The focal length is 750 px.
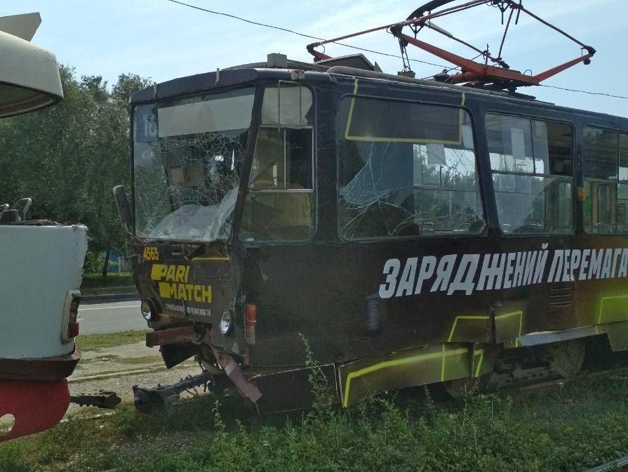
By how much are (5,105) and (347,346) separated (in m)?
3.33

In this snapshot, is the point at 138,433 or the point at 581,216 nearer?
the point at 138,433

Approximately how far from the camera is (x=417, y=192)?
6658mm

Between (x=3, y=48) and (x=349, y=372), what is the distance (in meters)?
3.59

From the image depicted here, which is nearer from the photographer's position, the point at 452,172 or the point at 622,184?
the point at 452,172

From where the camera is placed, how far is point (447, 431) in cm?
566

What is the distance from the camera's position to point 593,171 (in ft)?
28.3

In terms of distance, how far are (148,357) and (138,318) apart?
6154 mm

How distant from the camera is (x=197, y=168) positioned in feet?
20.8

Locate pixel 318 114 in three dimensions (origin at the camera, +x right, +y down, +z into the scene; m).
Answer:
(0.03, -0.97, 5.94)

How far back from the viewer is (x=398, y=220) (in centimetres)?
649

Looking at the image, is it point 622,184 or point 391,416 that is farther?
point 622,184

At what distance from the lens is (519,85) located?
897 cm

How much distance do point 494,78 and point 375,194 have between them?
317cm

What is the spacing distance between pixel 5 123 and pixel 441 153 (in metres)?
22.3

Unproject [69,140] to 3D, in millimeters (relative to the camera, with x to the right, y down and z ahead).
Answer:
(-8707, -3382, 26152)

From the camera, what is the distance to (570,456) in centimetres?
560

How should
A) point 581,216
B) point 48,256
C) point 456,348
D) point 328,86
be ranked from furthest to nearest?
point 581,216 > point 456,348 > point 328,86 > point 48,256

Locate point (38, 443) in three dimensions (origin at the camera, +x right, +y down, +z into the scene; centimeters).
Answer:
(-222, 167, 594)

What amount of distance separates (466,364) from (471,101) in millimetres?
2511

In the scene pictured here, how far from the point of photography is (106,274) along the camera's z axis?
3184 cm

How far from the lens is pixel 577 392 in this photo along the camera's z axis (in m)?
8.16

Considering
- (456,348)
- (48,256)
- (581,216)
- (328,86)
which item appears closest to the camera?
(48,256)
